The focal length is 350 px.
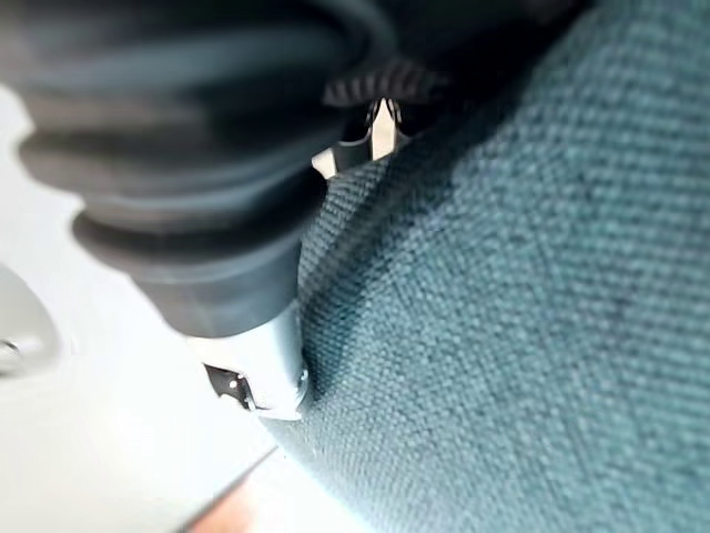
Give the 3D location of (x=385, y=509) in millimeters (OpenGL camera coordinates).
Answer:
(12, -58, -91)

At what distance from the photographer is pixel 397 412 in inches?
3.10

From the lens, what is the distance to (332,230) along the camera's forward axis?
0.082 m

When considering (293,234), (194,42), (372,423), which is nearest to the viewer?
(194,42)

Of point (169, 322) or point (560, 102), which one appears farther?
point (169, 322)

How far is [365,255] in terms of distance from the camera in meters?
0.075

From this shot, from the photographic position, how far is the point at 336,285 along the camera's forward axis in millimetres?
80

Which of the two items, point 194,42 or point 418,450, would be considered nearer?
point 194,42

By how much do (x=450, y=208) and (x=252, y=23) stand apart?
1.59 inches

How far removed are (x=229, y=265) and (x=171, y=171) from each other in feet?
0.055

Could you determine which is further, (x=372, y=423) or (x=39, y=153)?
(x=372, y=423)

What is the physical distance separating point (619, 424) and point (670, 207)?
0.033 m

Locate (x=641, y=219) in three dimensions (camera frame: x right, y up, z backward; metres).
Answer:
(0.043, 0.009, -0.050)

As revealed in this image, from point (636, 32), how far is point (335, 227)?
0.057 m

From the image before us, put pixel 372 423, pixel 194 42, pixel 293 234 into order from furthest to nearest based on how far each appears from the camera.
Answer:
pixel 372 423, pixel 293 234, pixel 194 42

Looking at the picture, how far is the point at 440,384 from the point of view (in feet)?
0.234

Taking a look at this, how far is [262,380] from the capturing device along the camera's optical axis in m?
0.087

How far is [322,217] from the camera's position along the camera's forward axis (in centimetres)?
8.4

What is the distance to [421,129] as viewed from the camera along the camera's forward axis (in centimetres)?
7.8

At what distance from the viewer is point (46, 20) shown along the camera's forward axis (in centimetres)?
3.6

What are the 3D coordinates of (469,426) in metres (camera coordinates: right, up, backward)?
(0.026, -0.029, -0.070)

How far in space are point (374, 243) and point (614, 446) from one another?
0.053m
